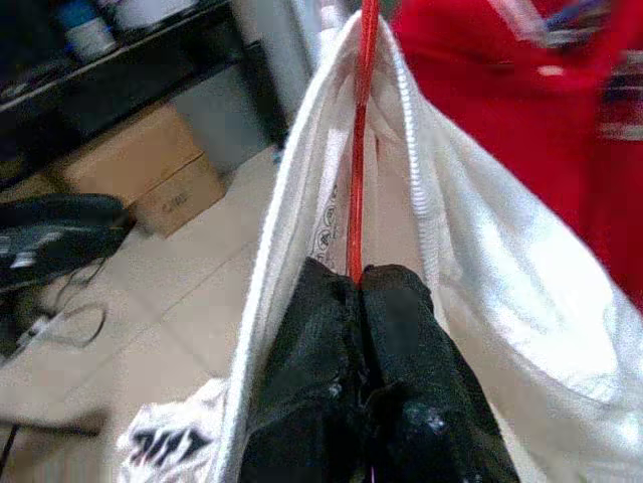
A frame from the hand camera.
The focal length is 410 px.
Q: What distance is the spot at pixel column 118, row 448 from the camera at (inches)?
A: 38.3
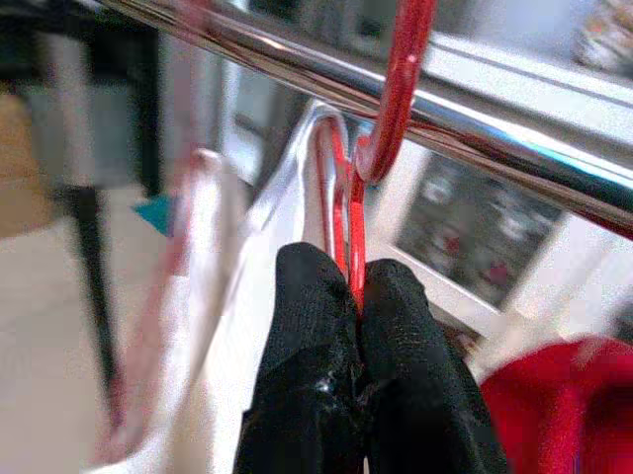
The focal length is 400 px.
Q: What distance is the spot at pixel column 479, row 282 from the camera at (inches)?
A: 29.8
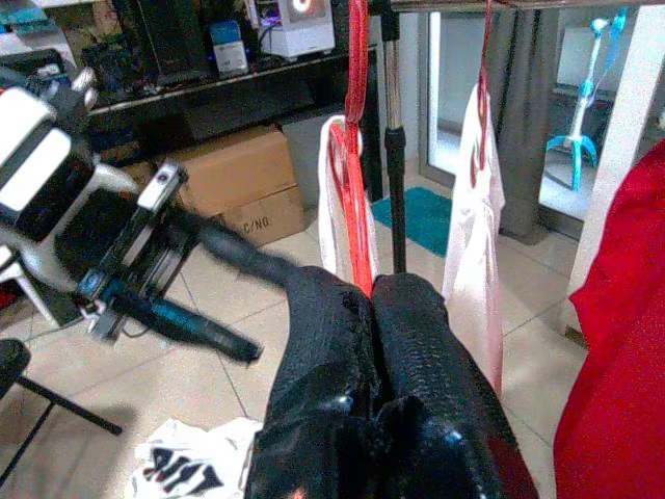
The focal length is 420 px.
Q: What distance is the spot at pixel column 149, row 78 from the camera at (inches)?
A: 51.2
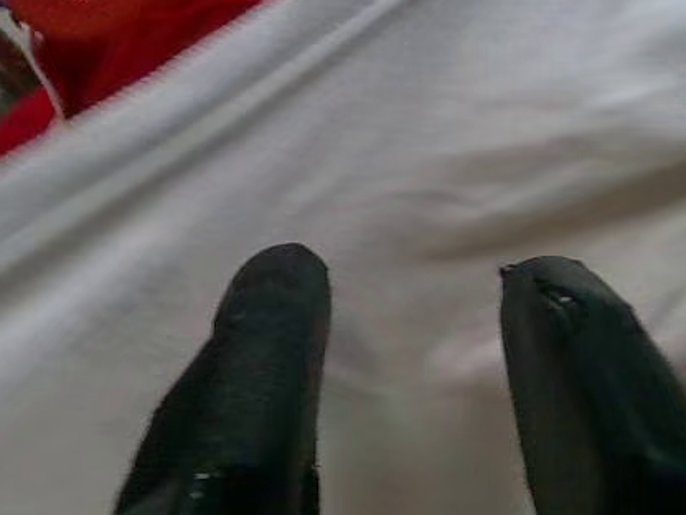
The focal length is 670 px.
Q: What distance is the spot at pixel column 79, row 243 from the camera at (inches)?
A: 5.2
